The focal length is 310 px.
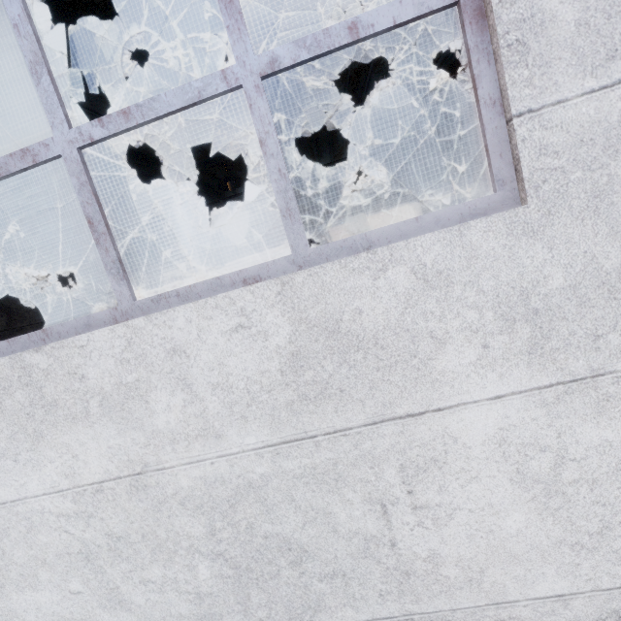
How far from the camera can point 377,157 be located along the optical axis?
1298 centimetres

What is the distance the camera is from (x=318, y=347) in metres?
1.74

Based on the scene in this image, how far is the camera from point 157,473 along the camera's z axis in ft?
6.50

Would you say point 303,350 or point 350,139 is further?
point 350,139

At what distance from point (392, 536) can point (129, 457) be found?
1717mm

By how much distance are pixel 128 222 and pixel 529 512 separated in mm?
10914

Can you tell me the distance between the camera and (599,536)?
1780 millimetres

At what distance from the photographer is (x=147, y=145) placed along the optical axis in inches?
281

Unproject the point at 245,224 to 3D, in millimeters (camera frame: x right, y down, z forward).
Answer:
(-3582, -4766, 17234)

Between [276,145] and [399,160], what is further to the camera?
[399,160]

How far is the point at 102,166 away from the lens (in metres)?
7.53

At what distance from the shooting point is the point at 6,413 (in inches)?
79.1

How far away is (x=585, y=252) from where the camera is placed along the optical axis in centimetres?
154

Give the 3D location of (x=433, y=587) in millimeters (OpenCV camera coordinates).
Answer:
(766, 1729, 1938)

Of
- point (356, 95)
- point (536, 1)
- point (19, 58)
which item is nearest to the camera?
point (536, 1)

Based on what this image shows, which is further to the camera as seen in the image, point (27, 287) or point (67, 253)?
point (67, 253)

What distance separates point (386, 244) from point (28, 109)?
609 centimetres

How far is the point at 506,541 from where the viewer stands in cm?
184

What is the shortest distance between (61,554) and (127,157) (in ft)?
23.4

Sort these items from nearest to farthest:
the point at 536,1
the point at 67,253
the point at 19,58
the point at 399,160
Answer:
the point at 536,1 → the point at 19,58 → the point at 67,253 → the point at 399,160

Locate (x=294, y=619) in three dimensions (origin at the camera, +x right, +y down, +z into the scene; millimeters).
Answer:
(-107, 2068, 2078)

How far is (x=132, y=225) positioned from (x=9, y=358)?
8.94m

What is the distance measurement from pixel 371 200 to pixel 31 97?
14727mm
